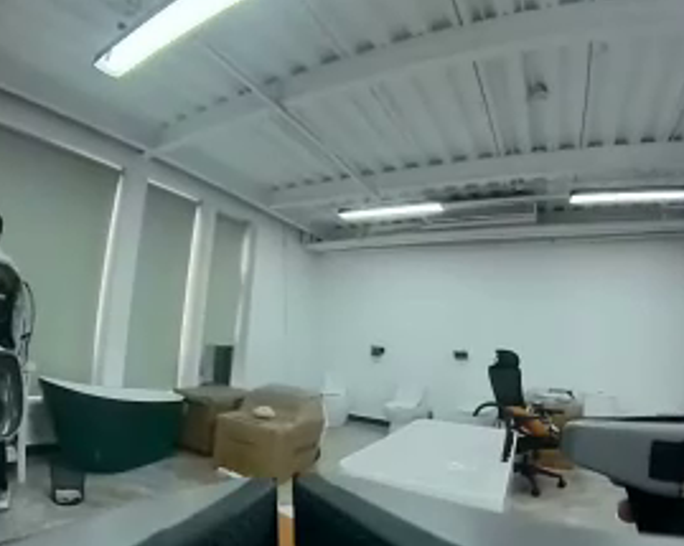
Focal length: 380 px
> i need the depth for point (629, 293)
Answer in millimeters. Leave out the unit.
3905
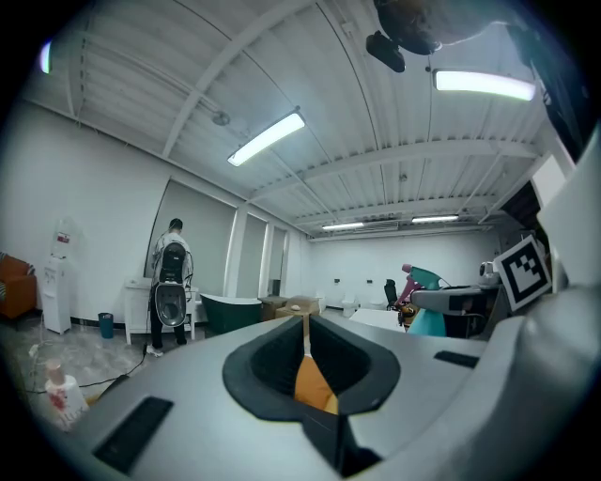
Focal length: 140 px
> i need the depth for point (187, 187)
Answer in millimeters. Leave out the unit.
2135
